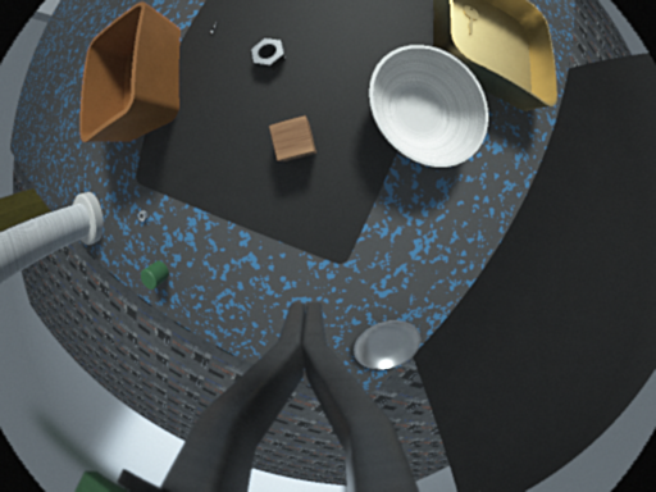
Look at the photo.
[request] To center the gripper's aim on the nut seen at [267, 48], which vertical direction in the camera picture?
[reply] Up.
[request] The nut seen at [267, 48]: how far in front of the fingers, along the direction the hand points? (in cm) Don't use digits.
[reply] Fifteen centimetres.
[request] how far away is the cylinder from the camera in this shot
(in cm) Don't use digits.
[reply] Twenty-five centimetres.
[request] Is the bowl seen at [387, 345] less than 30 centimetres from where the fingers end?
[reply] Yes.
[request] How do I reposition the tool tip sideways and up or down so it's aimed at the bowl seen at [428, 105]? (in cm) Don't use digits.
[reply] Right by twelve centimetres, up by fifteen centimetres.
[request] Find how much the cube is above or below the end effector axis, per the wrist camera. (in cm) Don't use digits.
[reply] Up by ten centimetres.
